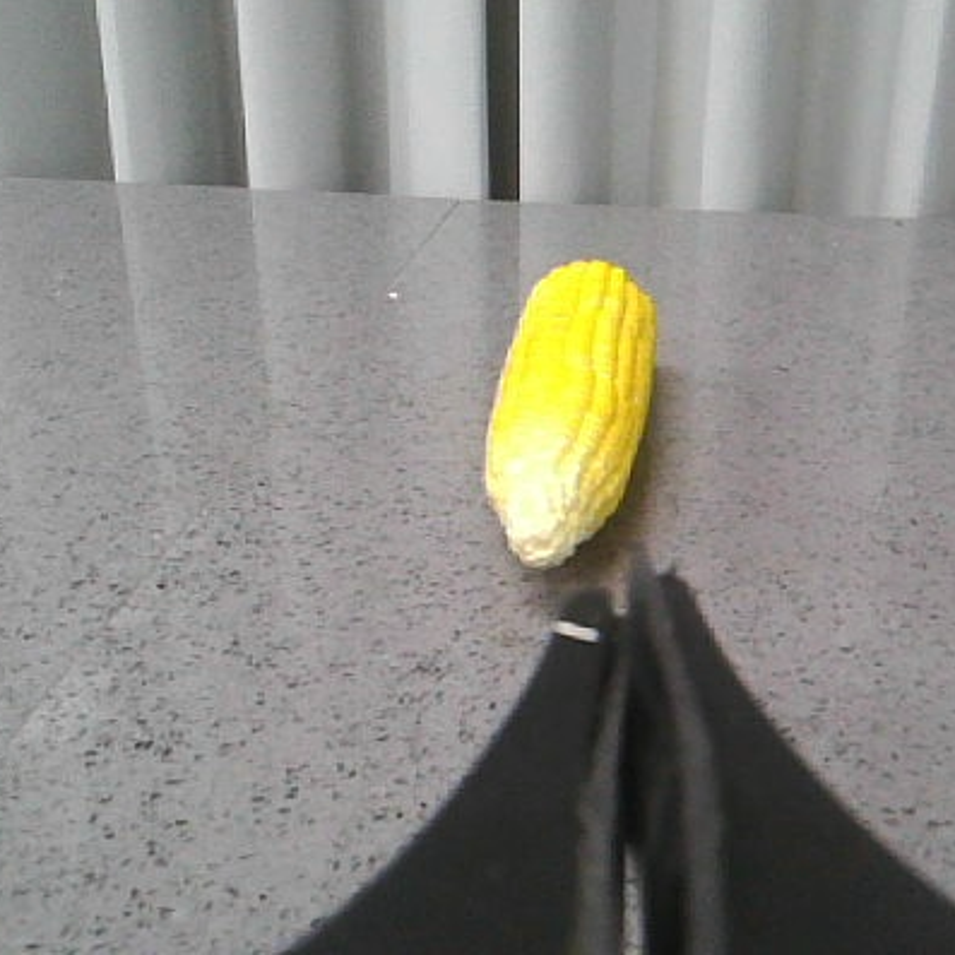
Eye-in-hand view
Looking at the image, does the corn near 568,410 sit to the right of the end effector? -> No
